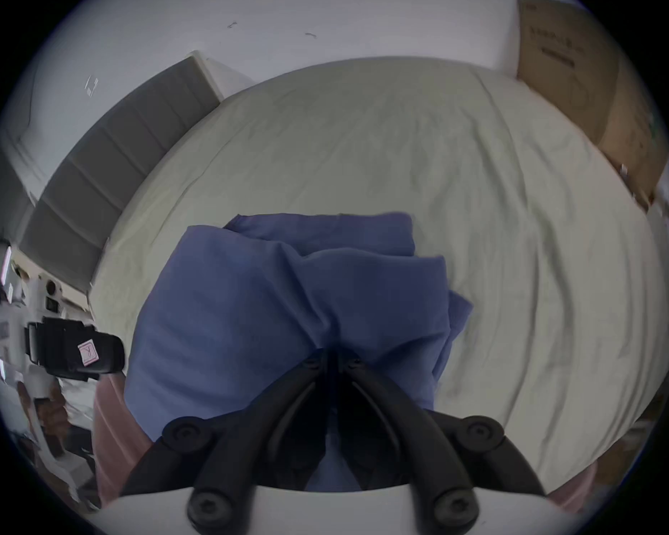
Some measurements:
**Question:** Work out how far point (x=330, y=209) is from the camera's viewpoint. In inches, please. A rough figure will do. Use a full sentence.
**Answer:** From the lens, point (x=330, y=209) is about 6 inches away.

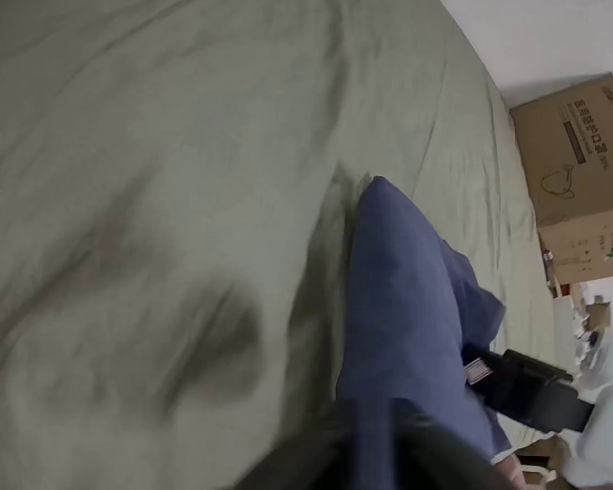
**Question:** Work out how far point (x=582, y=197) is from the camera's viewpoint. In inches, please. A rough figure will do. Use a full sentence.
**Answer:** From the lens, point (x=582, y=197) is about 27 inches away.

